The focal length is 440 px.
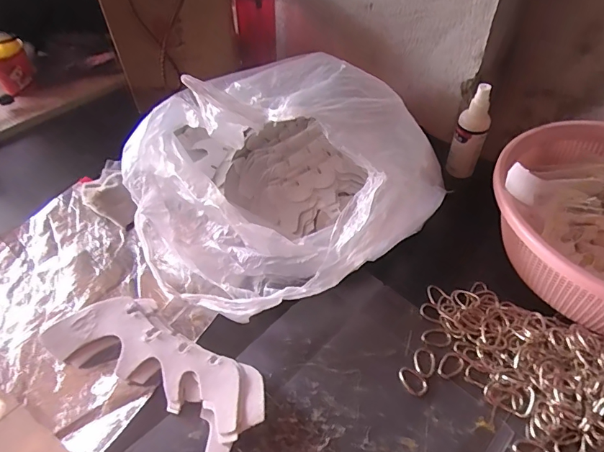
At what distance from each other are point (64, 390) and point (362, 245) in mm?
317

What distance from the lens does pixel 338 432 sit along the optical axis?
38.7 centimetres

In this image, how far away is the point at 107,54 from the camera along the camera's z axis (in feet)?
2.697

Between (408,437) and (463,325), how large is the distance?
0.414 ft

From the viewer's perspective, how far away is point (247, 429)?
1.240ft

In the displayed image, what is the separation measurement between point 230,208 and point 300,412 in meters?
0.220

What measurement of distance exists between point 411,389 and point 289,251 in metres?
0.177

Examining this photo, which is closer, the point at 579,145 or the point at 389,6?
the point at 579,145

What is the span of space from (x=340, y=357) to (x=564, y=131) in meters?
0.375

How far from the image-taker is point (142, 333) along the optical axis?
432 millimetres

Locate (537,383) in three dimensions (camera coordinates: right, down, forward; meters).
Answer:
(0.214, 0.143, 0.394)

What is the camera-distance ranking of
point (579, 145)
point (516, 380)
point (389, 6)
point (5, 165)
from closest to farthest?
point (516, 380)
point (579, 145)
point (389, 6)
point (5, 165)

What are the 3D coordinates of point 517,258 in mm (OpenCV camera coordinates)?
(237, 35, 476)

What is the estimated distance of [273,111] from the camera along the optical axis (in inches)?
18.30

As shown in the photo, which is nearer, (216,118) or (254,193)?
(216,118)

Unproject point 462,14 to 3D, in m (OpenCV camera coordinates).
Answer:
(0.204, -0.269, 0.548)

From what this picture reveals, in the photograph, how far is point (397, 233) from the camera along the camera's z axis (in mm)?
449

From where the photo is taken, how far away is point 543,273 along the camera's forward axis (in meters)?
0.453

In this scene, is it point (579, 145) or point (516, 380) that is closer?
point (516, 380)

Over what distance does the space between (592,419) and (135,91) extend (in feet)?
2.510

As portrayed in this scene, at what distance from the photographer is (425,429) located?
385 millimetres

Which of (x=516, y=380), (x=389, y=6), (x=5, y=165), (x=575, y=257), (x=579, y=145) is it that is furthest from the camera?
(x=5, y=165)

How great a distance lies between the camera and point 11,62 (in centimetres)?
72.9
